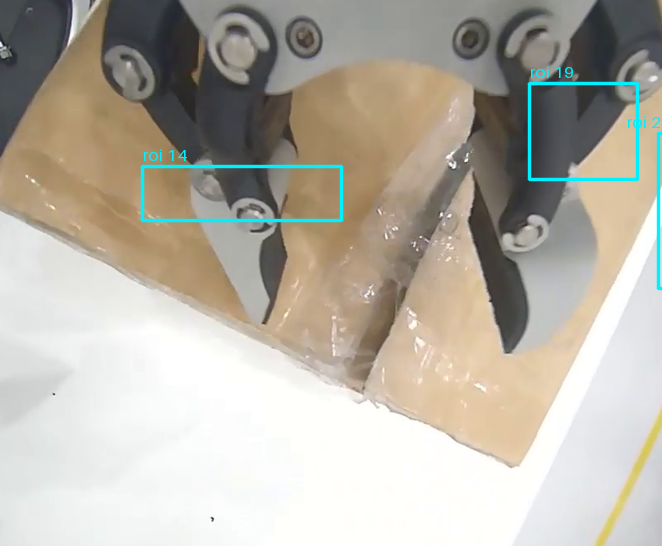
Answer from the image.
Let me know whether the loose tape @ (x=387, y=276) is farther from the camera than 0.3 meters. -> Nope.
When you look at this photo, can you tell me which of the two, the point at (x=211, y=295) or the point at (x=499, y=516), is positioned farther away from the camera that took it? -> point at (x=499, y=516)
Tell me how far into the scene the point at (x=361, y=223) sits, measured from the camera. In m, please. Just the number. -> 0.143
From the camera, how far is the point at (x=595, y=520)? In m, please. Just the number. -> 1.610
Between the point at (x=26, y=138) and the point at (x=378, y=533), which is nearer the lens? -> point at (x=26, y=138)
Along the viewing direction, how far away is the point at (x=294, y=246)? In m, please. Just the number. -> 0.133
